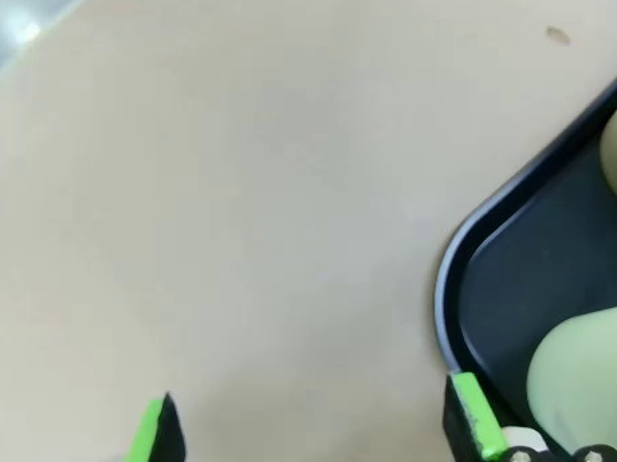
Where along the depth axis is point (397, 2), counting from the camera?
26.8 cm
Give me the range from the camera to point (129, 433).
24.4 cm
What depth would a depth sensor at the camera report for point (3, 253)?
27.4 cm
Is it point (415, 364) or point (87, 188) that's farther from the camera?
point (87, 188)
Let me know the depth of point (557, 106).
24.5 cm
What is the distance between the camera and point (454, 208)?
24.4 cm
